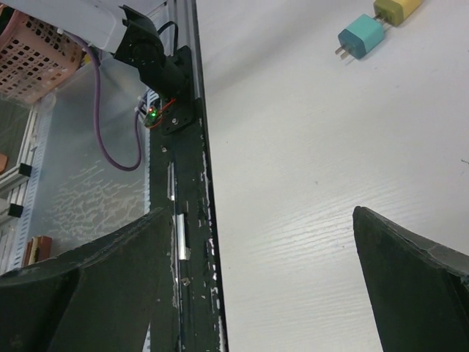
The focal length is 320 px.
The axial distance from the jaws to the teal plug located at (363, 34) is 32 centimeters.
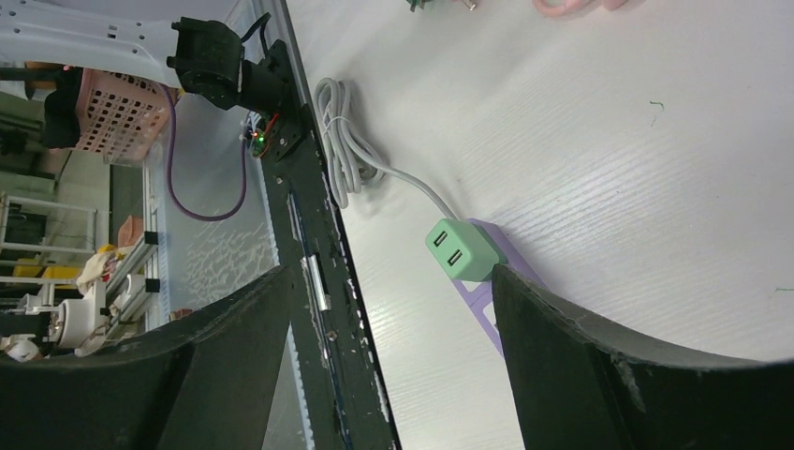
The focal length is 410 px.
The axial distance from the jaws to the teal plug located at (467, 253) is 7 centimeters.
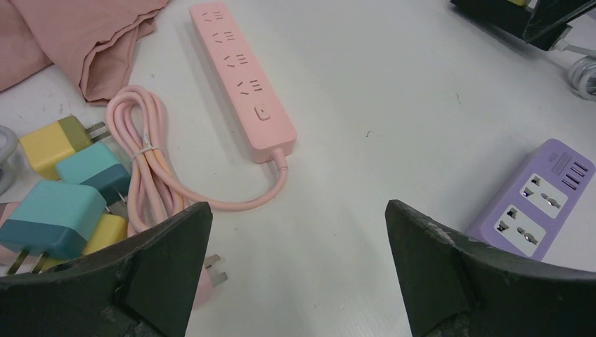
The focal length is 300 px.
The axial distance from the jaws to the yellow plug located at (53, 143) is 9 centimeters.
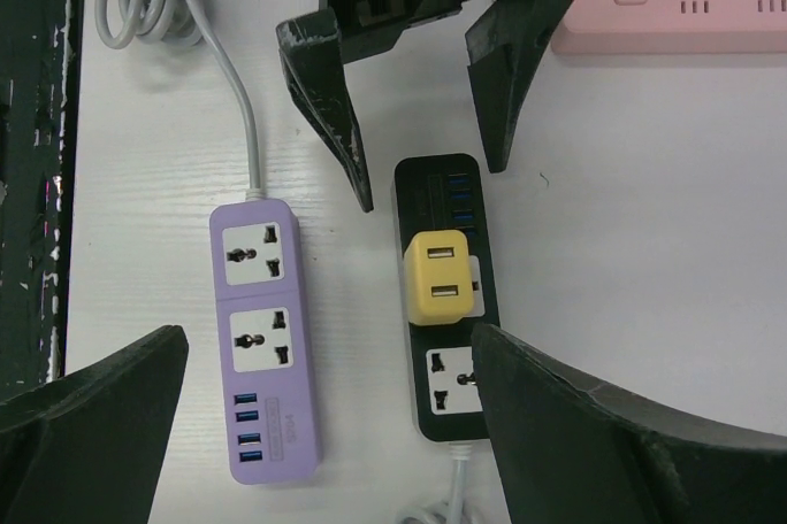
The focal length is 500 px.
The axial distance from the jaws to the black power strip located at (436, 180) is 14 centimeters.
